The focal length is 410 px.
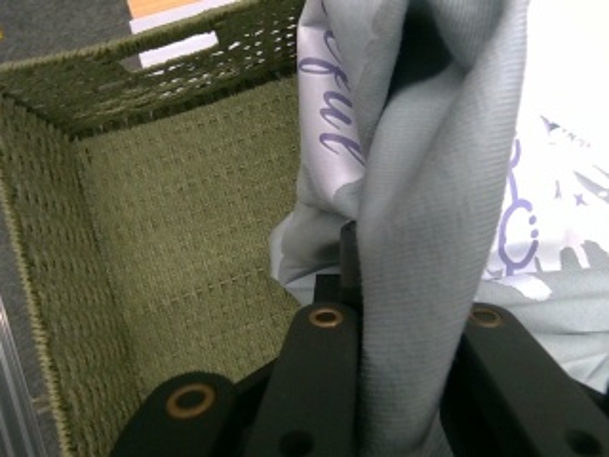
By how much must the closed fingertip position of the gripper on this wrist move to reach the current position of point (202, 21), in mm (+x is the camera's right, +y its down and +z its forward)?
(-95, -164, 206)

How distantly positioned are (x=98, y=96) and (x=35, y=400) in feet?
3.409

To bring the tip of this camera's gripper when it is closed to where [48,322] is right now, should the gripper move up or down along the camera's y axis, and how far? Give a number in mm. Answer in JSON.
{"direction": "down", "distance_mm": 58}

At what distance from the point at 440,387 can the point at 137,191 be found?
395mm

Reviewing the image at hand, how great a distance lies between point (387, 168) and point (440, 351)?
0.120 feet

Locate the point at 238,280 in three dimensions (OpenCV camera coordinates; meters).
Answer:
(-0.062, 0.050, 0.402)

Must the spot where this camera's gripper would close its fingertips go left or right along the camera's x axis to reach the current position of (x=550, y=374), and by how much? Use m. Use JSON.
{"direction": "right", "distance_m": 0.018}

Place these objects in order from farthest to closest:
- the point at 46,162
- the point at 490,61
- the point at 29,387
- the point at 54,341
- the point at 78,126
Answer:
1. the point at 29,387
2. the point at 78,126
3. the point at 46,162
4. the point at 54,341
5. the point at 490,61

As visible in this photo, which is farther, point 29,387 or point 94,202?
point 29,387

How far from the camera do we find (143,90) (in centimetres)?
37.7

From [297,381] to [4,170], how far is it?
32.8cm

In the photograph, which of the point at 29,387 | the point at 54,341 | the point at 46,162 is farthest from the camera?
the point at 29,387

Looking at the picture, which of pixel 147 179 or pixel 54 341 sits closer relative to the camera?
pixel 54 341

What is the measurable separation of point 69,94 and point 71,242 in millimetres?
124

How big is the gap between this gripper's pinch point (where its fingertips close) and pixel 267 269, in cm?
29.5

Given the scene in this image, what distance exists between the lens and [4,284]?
1128mm

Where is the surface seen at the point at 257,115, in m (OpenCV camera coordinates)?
(-0.045, -0.112, 0.414)

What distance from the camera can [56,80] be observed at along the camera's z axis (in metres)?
0.340

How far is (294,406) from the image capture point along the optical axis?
0.056m

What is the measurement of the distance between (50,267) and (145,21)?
0.267m

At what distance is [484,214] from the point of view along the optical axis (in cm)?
6.4

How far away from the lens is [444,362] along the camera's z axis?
67mm

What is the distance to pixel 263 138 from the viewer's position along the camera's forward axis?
0.412 metres

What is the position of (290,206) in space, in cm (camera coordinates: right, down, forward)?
(-1.3, -2.1, 40.4)

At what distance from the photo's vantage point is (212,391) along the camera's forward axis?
6.2 cm

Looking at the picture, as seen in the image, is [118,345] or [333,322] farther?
[118,345]

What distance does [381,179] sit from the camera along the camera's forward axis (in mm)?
82
